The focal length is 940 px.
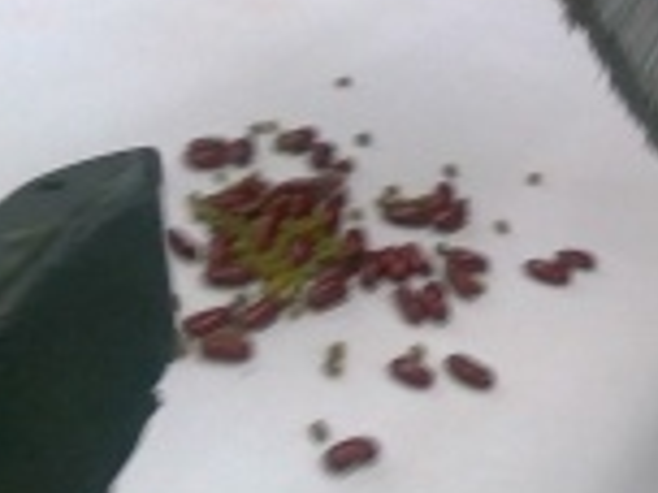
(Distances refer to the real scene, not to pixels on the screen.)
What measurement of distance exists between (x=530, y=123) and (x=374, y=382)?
167mm

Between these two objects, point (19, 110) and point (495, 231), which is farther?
point (19, 110)

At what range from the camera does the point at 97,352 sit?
8.5 centimetres

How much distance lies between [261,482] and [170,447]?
26 millimetres

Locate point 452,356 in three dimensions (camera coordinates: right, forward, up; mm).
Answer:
(38, 290, -34)

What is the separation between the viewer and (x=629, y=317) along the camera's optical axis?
313 millimetres

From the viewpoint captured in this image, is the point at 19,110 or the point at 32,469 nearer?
the point at 32,469

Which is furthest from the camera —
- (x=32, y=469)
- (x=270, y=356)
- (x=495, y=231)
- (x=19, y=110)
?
(x=19, y=110)

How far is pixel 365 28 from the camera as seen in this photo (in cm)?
45.4

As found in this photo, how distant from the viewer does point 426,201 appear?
348mm

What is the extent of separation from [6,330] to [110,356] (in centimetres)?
1.5

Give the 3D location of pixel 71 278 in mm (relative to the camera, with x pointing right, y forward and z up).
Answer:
(-20, 81, -2)

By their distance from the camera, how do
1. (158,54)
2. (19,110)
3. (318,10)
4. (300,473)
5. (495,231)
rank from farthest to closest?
(318,10), (158,54), (19,110), (495,231), (300,473)

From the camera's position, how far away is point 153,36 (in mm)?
427

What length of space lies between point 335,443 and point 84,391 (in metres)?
0.186

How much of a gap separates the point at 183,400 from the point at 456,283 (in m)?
0.096

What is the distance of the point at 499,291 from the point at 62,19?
9.27 inches

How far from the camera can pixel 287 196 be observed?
13.43 inches

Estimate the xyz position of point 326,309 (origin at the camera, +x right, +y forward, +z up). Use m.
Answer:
(0.001, 0.305, -0.019)

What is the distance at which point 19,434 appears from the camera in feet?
0.247

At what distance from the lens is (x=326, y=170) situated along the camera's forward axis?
1.177 ft

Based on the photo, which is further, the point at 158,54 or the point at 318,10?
the point at 318,10

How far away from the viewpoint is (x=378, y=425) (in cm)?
27.2
